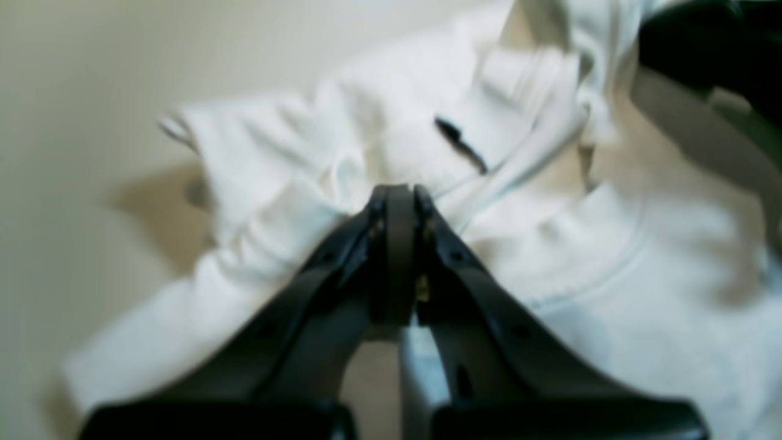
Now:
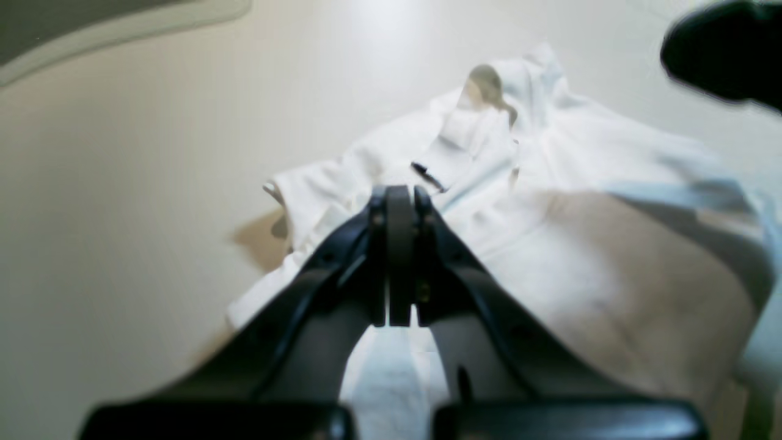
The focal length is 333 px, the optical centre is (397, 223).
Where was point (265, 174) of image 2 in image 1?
[172, 92]
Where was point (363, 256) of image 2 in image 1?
on the gripper
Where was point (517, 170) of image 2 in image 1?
[589, 149]
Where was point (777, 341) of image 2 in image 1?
out of view
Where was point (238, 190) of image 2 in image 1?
[121, 116]
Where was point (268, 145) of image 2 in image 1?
[179, 40]
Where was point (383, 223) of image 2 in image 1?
on the gripper
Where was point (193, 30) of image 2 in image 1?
out of view
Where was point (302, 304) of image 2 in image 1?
on the gripper
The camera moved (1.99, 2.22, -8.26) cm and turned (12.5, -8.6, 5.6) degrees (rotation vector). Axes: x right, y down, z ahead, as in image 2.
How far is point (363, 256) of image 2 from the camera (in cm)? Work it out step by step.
Match in image 1: it moves with the camera, so can't triangulate
Estimated depth ≈ 9.0 cm
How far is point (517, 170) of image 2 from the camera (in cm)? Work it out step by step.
Match in image 1: (589, 149)
Lens distortion: small
Corrected for the turn = (589, 149) rotated by (-12.5, 8.6, -5.6) degrees = (649, 197)
Disparity in x = 649 − 517 = 132 px
Pixels from centre = 649 − 397 = 252 px
Depth = (focal length × move right − pixels from centre × move ahead) / disparity = (333 × 1.99 − 252 × (-8.26)) / 132 = (662.67 − (-2081.52)) / 132 = 2744.19 / 132 = 20.8 cm
